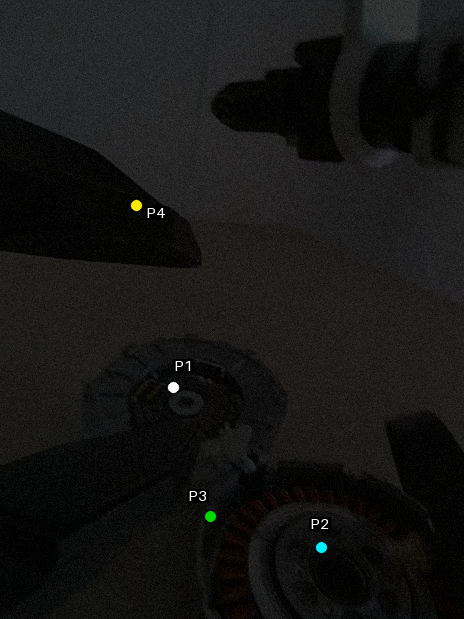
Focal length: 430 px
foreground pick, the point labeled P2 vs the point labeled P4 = point labeled P4
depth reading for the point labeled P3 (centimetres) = 14.1
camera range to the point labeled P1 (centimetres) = 19.9
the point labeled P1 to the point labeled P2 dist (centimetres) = 9.2
